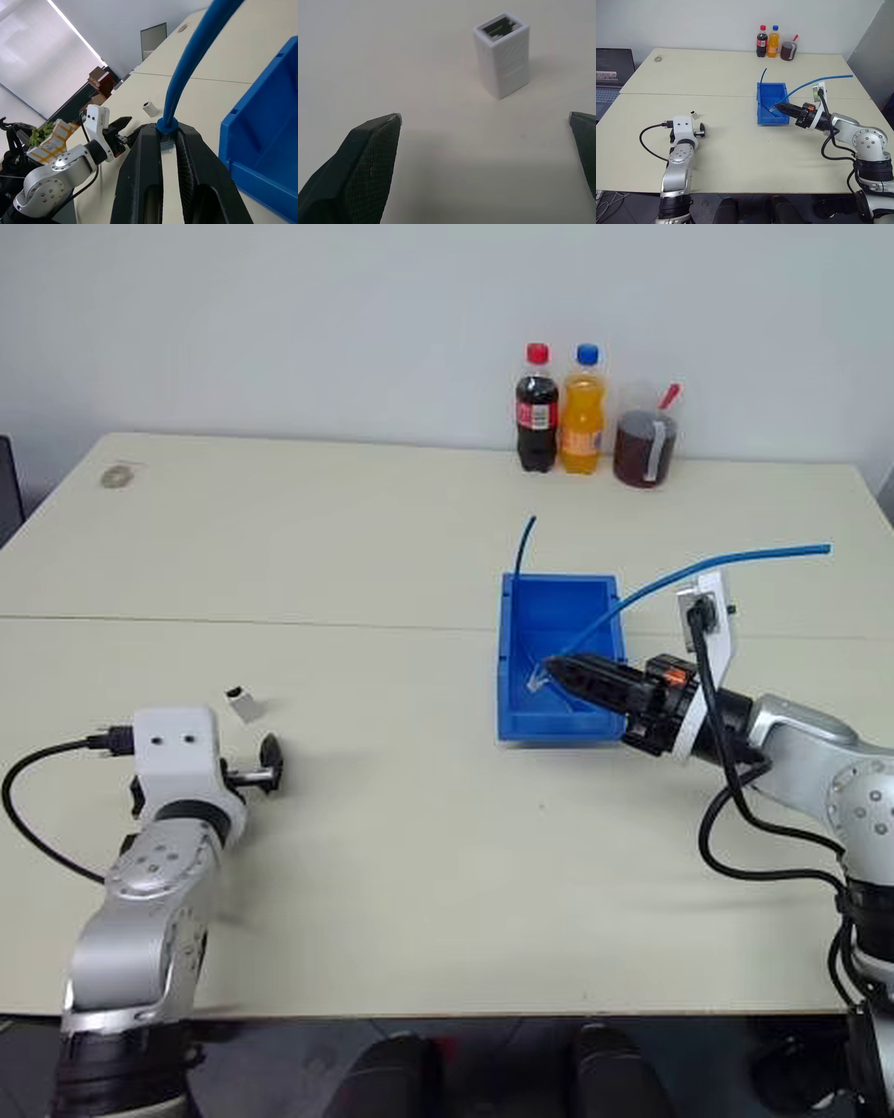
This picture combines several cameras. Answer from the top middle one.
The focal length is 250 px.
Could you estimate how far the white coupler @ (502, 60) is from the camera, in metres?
The estimated depth of the white coupler @ (502, 60) from the camera is 0.105 m.
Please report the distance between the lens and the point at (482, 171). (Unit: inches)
From where the picture was taken, the point at (482, 171) is about 4.1 in away.
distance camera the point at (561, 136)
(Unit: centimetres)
Relative to the camera, the point at (561, 136) sits at a depth of 10.6 cm.
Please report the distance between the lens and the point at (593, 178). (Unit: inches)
From the lens, the point at (593, 178) is about 3.1 in away.
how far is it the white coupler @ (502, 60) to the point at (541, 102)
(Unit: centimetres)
The straight-line distance between the white coupler @ (502, 60) and the point at (541, 102) is 3.2 cm.
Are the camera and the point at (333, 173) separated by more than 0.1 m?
nope
